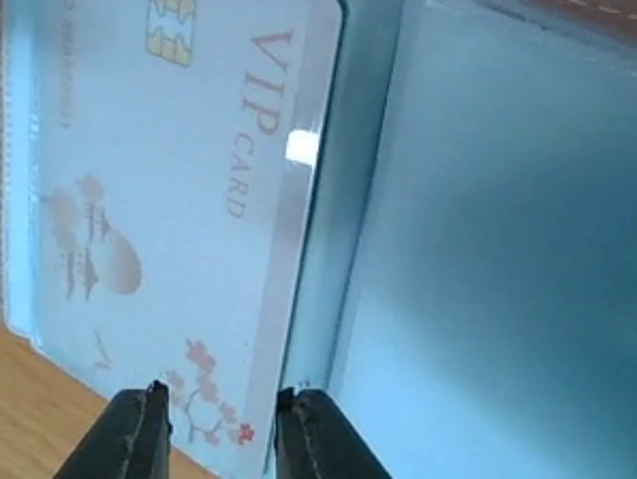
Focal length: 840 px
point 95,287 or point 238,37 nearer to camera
point 238,37

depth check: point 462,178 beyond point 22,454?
no

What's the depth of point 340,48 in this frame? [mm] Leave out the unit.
105

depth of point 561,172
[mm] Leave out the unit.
96

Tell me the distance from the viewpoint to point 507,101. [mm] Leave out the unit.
97

